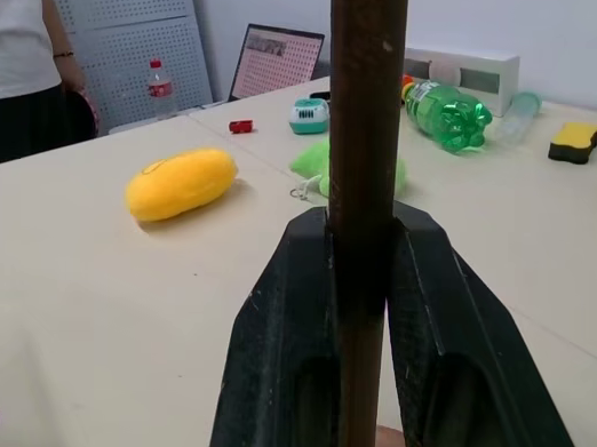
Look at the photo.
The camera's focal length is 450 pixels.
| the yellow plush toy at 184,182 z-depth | 41.3cm. |
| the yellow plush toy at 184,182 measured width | 5.2cm. |
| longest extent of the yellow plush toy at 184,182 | 10.7cm. |
